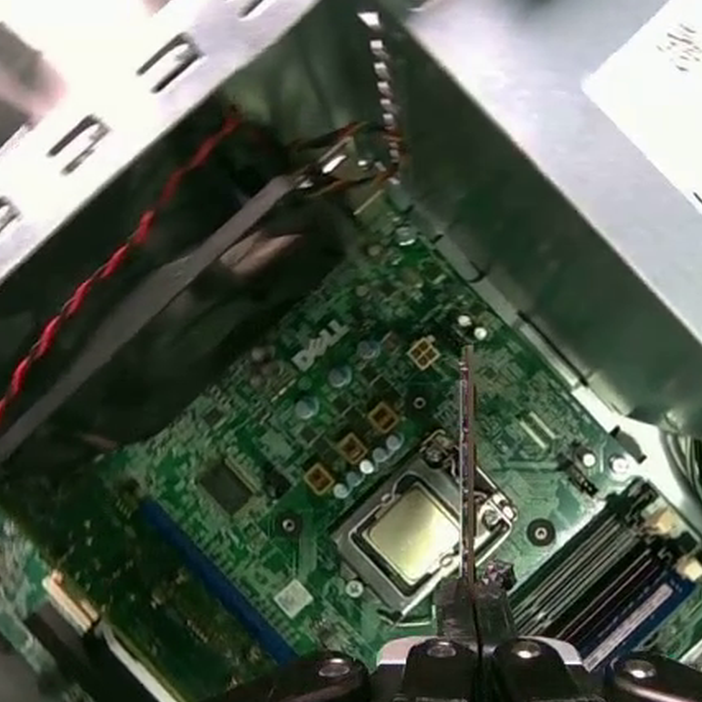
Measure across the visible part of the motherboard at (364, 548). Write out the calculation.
Real span ~ 18.2 cm
Edge pixels: (171, 694), (571, 394)
Span in the image = sqrt((571 - 171)**2 + (694 - 394)**2) = 500 px
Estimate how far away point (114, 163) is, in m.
0.12
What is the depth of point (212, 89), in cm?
12.0
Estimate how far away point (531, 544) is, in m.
0.28
